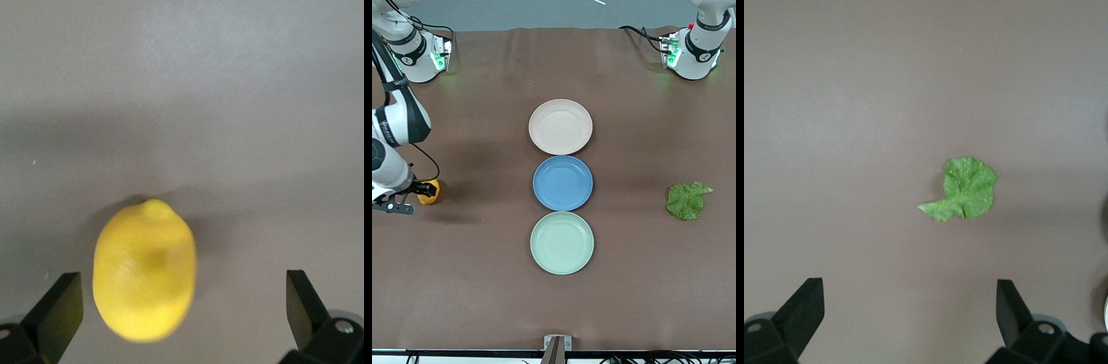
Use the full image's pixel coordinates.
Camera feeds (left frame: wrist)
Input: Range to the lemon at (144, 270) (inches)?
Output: Around 7.8 inches.
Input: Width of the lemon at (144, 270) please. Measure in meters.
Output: Around 0.063 meters.
